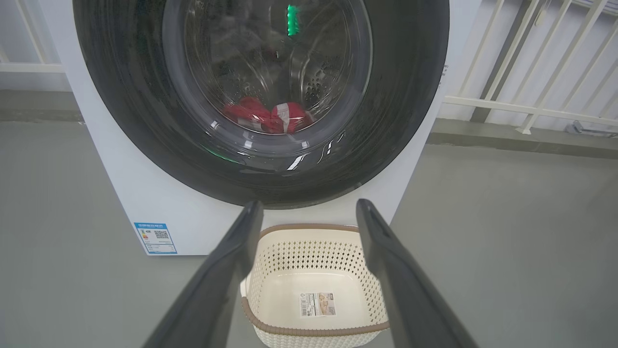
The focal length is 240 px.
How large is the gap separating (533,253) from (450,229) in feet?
0.904

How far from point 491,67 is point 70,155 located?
2261 mm

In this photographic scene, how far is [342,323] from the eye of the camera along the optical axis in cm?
53.0

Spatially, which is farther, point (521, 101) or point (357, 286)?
point (521, 101)

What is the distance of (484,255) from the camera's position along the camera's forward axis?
0.740m

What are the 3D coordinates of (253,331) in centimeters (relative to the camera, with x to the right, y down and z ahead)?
(-11.7, 29.9, 49.2)

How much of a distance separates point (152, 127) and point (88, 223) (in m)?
0.559

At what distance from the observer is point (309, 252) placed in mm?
606

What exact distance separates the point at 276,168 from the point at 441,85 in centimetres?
32.0

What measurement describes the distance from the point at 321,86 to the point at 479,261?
71.1 cm

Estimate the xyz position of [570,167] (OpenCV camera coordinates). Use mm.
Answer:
(1585, -134, 1343)

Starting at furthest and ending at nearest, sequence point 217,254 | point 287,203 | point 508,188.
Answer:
point 508,188
point 287,203
point 217,254

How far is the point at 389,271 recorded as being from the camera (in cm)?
7.1

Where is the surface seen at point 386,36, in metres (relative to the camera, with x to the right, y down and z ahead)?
(0.107, -0.212, 0.320)

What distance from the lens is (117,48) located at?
0.993 ft

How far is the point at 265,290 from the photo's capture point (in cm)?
57.4

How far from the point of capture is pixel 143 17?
0.977 feet

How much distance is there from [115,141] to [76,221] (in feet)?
1.619

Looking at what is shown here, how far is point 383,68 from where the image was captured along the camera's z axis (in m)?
0.345

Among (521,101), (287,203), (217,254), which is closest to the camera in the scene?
(217,254)

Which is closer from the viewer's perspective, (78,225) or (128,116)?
(128,116)

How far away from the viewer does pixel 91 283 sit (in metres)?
0.540

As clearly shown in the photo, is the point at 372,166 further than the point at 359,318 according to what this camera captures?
No
